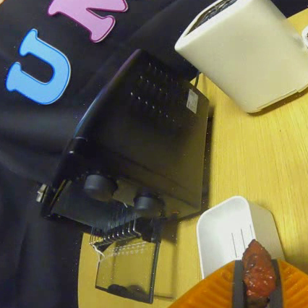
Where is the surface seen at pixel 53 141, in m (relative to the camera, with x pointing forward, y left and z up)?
(1.066, 0.495, 0.072)

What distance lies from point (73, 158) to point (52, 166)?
1.01 meters

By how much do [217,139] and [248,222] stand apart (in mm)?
188

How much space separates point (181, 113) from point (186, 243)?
217 mm

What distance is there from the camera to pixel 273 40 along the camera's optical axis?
22.0cm

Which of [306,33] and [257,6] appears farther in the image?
[306,33]

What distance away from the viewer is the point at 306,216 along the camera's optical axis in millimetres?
170

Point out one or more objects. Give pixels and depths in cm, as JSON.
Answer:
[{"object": "white tray", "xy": [225, 230], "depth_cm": 23.3}, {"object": "oven", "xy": [138, 144], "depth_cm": 27.7}, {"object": "food", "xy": [257, 277], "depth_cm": 9.4}]

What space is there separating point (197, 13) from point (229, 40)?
473mm

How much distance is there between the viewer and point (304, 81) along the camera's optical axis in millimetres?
244

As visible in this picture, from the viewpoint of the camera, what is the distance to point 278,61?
0.24 metres

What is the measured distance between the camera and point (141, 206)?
0.28 metres

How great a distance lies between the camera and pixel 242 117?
344mm

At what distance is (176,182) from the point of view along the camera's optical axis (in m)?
0.28

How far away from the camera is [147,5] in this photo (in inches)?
23.22

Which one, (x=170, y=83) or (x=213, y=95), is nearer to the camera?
(x=170, y=83)

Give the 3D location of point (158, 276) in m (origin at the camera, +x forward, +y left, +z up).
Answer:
(0.322, 0.011, -0.210)

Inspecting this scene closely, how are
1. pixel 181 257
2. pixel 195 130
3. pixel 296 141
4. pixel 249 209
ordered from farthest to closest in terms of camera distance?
pixel 195 130 > pixel 181 257 > pixel 296 141 > pixel 249 209
